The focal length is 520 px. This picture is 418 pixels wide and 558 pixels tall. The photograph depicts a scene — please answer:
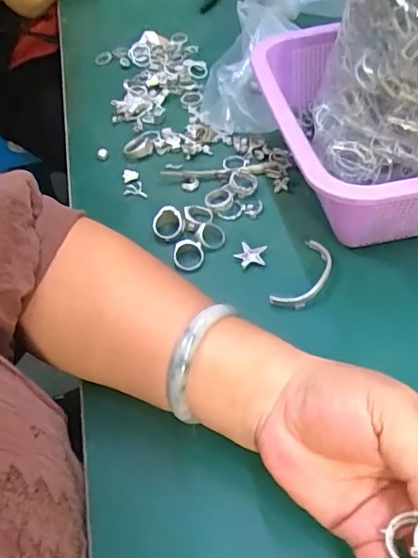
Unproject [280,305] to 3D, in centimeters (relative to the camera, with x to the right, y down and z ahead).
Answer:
(5.0, 1.8, 36.5)

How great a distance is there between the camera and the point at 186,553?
0.274 metres

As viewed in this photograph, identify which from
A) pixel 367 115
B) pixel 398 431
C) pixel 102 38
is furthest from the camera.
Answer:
pixel 102 38

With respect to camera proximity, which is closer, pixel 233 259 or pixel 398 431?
pixel 398 431

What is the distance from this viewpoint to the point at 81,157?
49.8 centimetres

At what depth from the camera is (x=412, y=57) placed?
29.3 cm

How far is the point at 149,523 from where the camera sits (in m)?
0.284

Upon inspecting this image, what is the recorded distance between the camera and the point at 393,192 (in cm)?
31.5

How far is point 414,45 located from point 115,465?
290 millimetres

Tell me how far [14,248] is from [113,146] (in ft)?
0.791

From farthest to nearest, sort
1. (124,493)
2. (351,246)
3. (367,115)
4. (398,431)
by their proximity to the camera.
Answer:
(351,246) > (367,115) > (124,493) > (398,431)

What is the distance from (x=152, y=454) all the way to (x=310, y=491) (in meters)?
0.103

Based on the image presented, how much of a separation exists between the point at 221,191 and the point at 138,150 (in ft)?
0.331

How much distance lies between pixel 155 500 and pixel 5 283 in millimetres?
145

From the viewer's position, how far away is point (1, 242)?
0.271 metres

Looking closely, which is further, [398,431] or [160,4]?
[160,4]

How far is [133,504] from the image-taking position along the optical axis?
29.2 centimetres

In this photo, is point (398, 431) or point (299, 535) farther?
point (299, 535)

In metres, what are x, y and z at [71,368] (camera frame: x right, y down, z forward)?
(-0.084, 0.055, 0.316)

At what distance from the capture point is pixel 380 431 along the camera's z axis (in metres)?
0.212

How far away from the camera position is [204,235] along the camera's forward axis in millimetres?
409

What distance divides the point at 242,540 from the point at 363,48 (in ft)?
1.000

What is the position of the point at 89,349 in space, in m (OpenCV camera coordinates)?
(-0.070, 0.041, 0.303)
